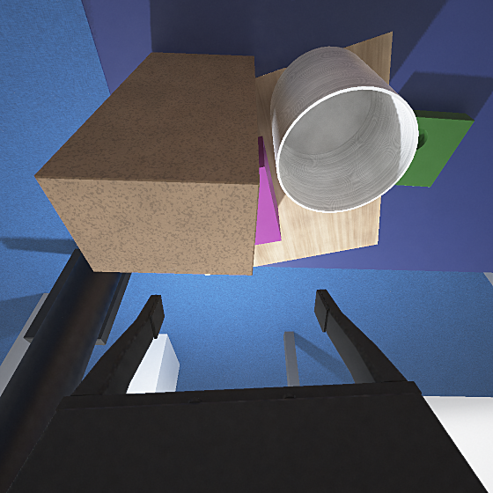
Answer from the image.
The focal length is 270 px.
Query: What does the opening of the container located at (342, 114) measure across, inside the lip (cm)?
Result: 12.1
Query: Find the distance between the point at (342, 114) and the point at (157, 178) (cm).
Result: 29.3
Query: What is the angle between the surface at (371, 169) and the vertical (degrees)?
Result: 0
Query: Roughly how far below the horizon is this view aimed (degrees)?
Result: 43
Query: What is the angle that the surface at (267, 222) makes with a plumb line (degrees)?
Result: 90
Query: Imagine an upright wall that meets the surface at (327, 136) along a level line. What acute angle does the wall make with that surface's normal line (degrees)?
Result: 0
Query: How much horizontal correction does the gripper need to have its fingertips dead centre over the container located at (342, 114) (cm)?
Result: 9.5
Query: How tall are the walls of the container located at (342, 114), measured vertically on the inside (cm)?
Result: 12.3
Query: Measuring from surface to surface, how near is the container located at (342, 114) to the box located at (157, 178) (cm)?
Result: 2.2
